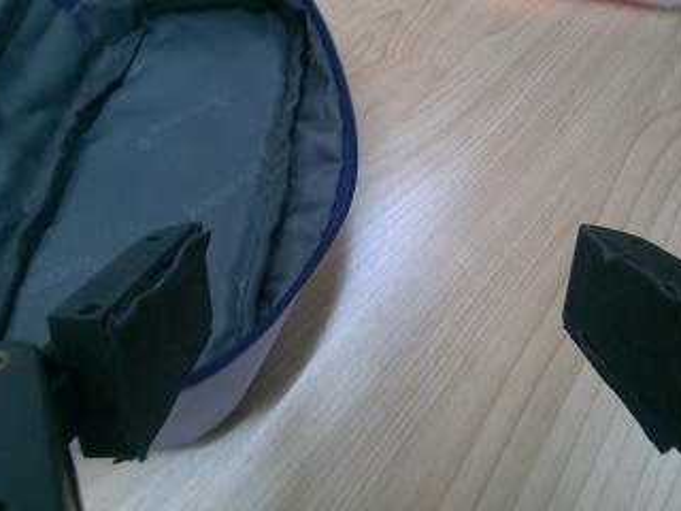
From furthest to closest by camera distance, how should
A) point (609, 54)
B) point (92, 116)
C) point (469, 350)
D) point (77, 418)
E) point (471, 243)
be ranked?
point (609, 54)
point (92, 116)
point (471, 243)
point (469, 350)
point (77, 418)

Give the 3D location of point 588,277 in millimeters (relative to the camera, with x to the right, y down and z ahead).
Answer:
(51, 5, 93)

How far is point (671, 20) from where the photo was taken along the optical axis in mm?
265

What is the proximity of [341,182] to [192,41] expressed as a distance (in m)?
0.132

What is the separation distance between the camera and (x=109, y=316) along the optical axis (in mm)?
71

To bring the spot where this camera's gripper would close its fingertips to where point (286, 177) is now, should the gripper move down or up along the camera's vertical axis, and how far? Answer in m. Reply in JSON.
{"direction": "up", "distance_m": 0.031}

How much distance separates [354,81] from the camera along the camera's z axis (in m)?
0.238

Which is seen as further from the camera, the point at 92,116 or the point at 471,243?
the point at 92,116

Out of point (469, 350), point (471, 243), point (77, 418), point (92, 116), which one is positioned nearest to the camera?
point (77, 418)

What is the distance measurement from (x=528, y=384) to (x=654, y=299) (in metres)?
0.105

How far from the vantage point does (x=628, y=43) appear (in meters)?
0.255

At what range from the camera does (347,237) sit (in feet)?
0.648

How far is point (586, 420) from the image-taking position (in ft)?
0.537

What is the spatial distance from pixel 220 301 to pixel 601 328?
0.115 m

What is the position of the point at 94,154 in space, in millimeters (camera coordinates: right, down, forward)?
(-110, -45, 211)

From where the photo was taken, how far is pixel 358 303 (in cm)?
18.4

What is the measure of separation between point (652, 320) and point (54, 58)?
0.261 meters

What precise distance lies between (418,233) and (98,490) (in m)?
0.150

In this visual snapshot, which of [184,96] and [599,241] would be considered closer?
[599,241]

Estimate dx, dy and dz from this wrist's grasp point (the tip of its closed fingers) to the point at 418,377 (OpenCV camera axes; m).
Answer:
(0.014, 0.044, 0.060)

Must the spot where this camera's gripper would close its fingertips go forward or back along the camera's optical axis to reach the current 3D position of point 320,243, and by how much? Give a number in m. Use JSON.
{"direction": "forward", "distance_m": 0.044}

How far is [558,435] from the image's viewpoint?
16.2 cm

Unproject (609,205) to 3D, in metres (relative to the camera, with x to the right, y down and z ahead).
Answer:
(0.123, -0.023, 0.206)

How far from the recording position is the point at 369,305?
0.603 feet

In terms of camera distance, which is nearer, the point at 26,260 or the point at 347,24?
the point at 26,260

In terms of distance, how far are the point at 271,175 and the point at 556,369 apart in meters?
0.131

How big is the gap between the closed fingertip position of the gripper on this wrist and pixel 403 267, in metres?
0.081
